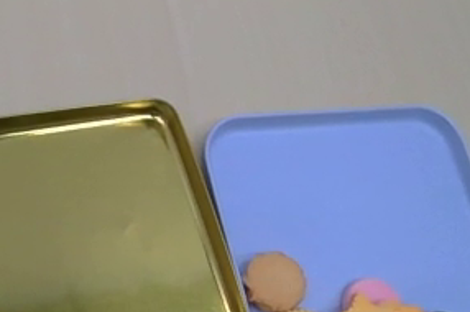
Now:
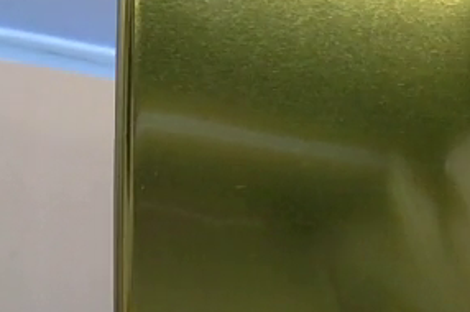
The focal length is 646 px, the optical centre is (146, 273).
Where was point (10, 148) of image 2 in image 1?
out of view
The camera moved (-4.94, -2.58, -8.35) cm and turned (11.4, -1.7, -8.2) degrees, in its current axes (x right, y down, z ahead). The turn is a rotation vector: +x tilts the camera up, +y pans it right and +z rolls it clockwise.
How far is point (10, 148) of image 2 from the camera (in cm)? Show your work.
Same point in image 1: out of view, so can't triangulate
Depth ≈ 53.8 cm
